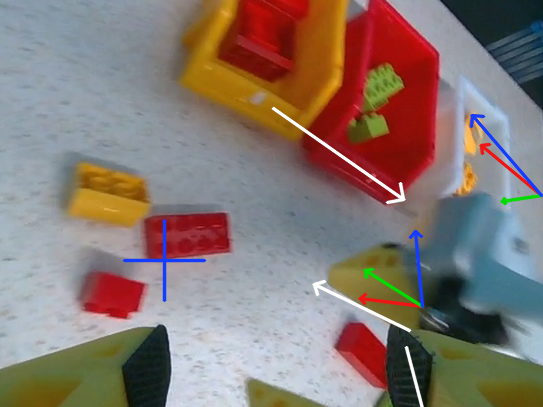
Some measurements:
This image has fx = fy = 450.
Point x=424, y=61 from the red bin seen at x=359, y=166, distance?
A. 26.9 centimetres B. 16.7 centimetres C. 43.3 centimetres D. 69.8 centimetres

B.

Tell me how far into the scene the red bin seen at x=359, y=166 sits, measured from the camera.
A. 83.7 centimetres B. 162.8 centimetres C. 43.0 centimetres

C.

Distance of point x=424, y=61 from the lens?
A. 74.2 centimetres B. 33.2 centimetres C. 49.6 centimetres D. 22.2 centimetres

C.

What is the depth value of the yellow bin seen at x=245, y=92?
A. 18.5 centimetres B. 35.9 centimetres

B.

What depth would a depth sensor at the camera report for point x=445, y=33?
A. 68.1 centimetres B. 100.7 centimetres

A.

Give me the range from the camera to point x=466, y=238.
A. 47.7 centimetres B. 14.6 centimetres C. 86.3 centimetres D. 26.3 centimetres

B.

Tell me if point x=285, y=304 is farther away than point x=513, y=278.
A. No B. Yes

B.

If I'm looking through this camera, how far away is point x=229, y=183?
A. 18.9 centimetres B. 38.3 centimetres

B.

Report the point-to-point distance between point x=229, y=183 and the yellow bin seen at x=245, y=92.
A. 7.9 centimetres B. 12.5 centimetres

A.

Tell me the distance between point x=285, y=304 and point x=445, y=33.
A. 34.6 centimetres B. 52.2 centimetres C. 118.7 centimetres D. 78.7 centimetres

B.

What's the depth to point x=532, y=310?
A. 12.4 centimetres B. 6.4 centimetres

A.

